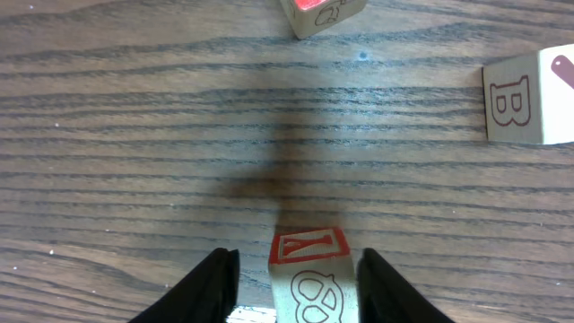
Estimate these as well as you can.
Report the horizontal and vertical correction that brings the gripper in line with the skewed numbered cube located at (529,81). [cm]
=> right by 8.1 cm / up by 5.4 cm
How far does the TCP still need to travel forward to reach the level of the skewed numbered cube located at (529,81) in cm?
=> 2.7 cm
